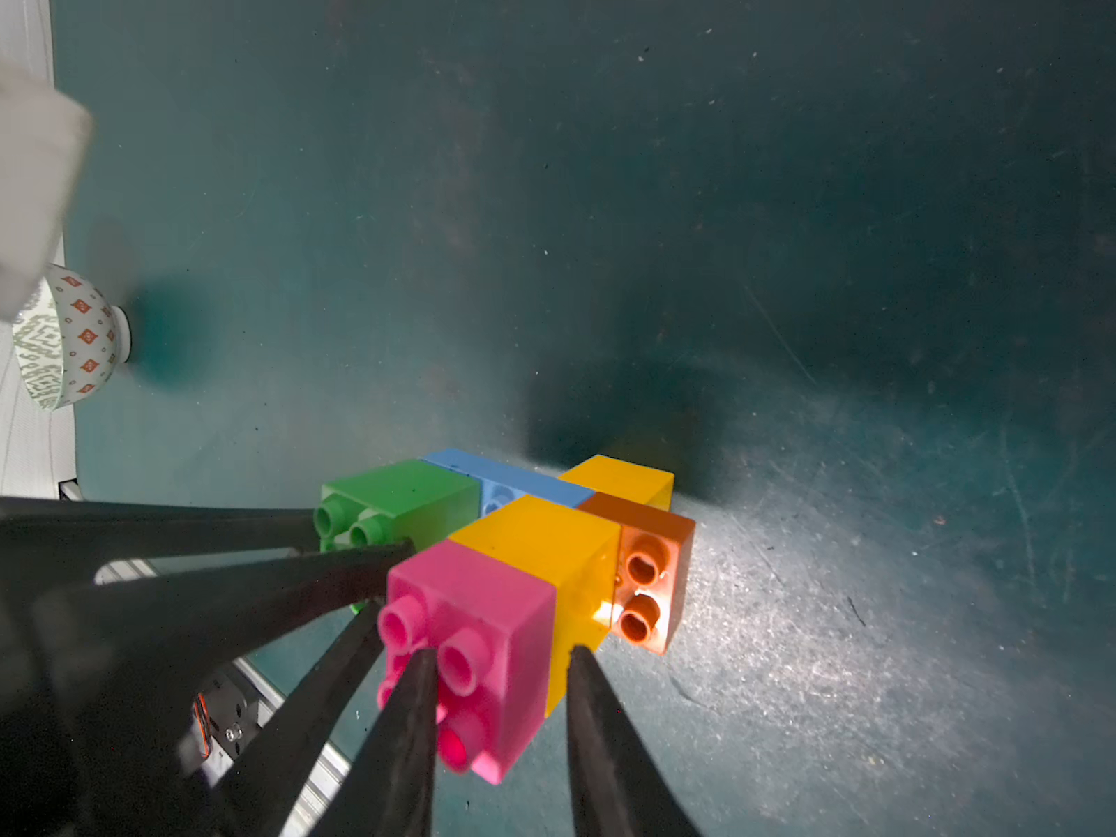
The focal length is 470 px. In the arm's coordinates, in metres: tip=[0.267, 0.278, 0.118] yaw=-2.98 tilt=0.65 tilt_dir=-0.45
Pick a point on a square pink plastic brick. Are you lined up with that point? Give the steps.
Square pink plastic brick: pixel (483, 579)
Spot straight below the gripper: (492, 679)
Offset right in the image ≈ -0.004 m
Offset up in the image ≈ 0.017 m
Image right, in the arm's axes = (cos(yaw), sin(yaw)) = (cos(-2.98), sin(-2.98)) = (-0.987, -0.161)
Image up, in the arm's axes = (-sin(yaw), cos(yaw)) = (0.161, -0.987)
Move = offset right · image right + offset up · image up = -0.004 · (-0.987, -0.161) + 0.017 · (0.161, -0.987) = (0.007, -0.016) m
Target = tip + move = (0.267, 0.278) + (0.007, -0.016) = (0.274, 0.262) m
Distance to move = √(0.007² + (-0.016)²) = 0.017 m
Lined up (within 0.02 m)? 0.017 < 0.02, so yes
